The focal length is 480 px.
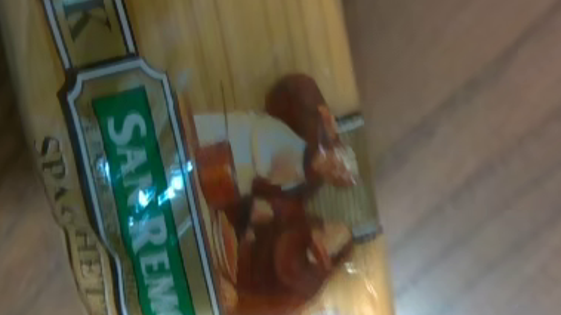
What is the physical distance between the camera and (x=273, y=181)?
10.9 centimetres

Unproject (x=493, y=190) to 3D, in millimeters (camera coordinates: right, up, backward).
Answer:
(65, -10, -154)

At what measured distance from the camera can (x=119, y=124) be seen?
103 millimetres

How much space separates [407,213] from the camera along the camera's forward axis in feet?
0.50

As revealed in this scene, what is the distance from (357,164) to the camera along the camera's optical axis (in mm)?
116

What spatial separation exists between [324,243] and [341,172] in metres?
0.02

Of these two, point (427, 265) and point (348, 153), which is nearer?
point (348, 153)

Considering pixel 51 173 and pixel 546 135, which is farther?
pixel 546 135

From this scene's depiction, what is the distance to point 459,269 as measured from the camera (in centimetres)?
15.5

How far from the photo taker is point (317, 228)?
4.39 inches

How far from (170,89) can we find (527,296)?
0.432ft

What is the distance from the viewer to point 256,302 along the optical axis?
0.357 ft

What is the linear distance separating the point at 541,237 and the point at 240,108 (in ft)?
0.36

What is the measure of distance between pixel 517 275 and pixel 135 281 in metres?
0.12

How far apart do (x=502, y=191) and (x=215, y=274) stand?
97mm

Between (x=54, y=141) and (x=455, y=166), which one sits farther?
(x=455, y=166)

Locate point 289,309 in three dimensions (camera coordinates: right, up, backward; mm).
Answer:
(2, -35, -110)

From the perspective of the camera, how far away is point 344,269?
4.48 inches

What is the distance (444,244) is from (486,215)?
0.02 m

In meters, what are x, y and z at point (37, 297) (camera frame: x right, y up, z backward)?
(-0.074, -0.043, -0.137)

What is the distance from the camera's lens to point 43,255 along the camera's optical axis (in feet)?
0.45
